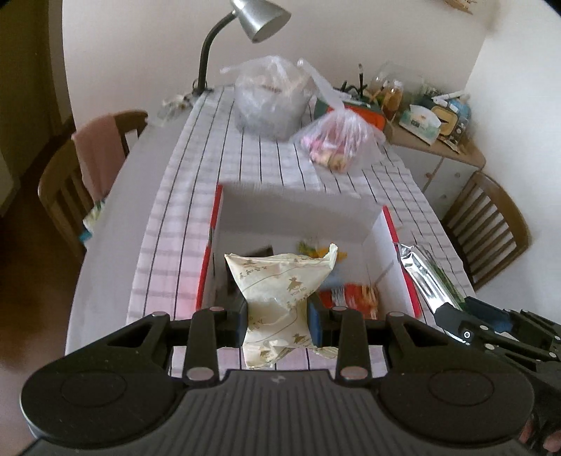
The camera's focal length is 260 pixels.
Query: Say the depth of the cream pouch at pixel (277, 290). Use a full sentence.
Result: The z-distance from the camera to the cream pouch at pixel (277, 290) is 13.0cm.
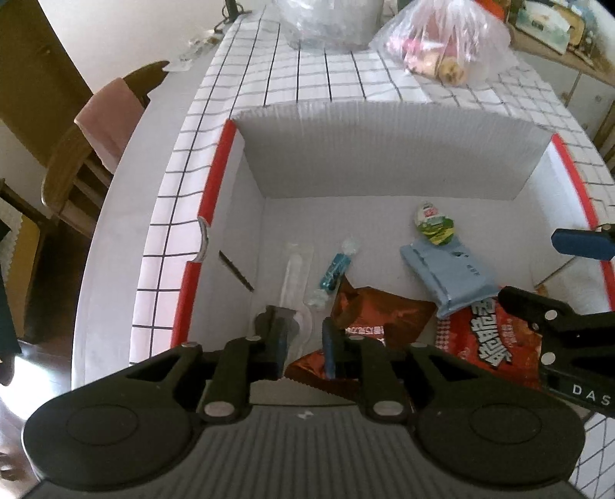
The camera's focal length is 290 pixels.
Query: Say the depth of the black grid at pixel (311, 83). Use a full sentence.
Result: The z-distance from the camera to the black grid at pixel (311, 83) is 37.5cm.
